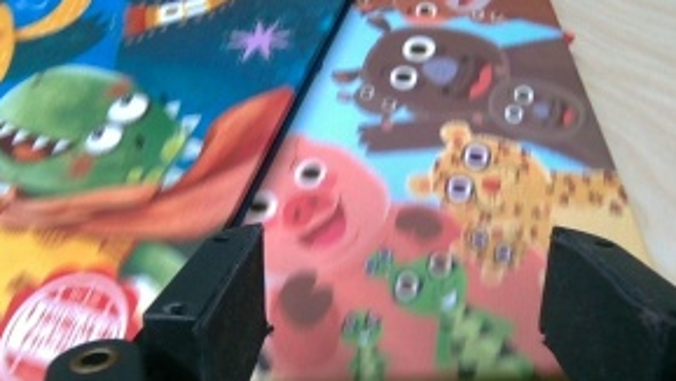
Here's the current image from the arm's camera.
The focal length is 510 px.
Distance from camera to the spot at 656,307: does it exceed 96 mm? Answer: no
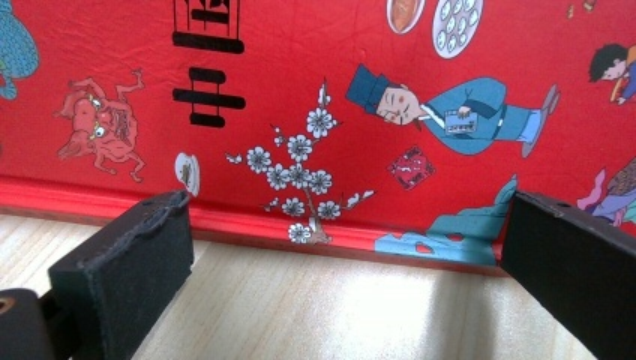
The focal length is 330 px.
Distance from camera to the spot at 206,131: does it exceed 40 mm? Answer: yes
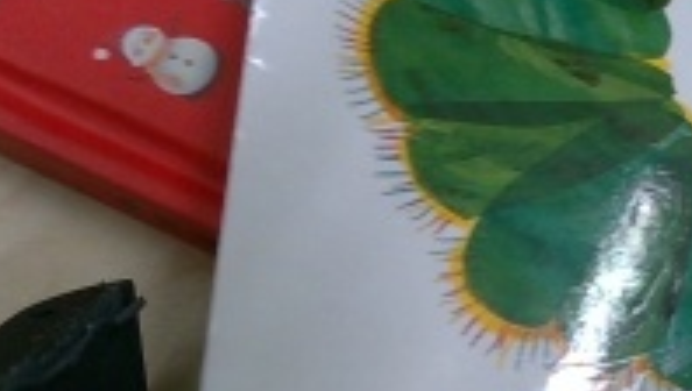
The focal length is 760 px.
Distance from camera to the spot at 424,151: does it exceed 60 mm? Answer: yes
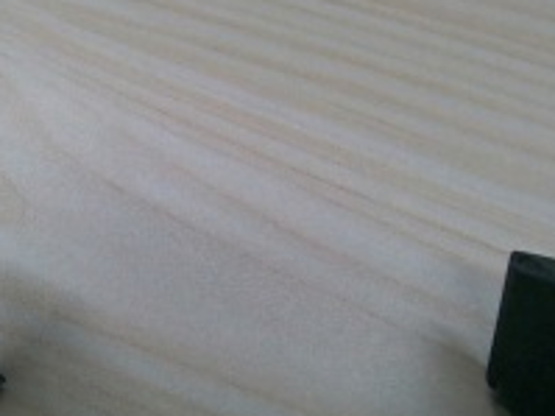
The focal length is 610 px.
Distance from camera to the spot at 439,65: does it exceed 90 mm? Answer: yes
